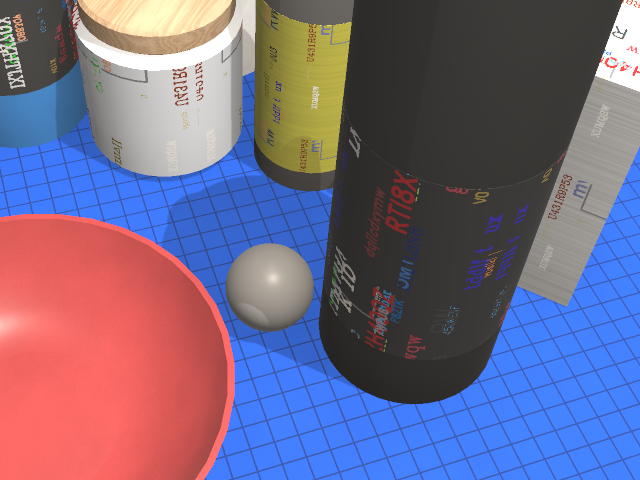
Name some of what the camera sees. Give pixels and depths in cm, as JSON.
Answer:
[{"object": "ball", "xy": [269, 287], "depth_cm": 46.1}]

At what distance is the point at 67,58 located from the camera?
53.3cm

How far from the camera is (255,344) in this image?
48.7cm

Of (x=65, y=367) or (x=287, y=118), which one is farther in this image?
(x=287, y=118)

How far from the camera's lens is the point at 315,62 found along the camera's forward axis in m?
0.477

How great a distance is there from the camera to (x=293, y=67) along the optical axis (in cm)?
48.2

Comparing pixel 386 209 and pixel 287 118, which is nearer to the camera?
pixel 386 209

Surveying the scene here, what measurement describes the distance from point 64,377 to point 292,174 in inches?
6.44

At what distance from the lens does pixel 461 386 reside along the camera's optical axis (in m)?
0.472

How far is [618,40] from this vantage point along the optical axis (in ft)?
1.366

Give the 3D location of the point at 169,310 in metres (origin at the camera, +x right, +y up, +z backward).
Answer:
(-0.070, -0.033, -0.465)

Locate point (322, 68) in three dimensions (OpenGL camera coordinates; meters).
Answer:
(0.001, 0.083, -0.480)

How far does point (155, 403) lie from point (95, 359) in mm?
40

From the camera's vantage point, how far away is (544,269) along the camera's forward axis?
499mm

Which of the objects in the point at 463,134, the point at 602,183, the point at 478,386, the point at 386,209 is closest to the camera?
the point at 463,134

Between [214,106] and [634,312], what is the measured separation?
0.794ft

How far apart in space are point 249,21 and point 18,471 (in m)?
0.282

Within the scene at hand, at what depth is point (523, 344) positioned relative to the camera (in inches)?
19.55
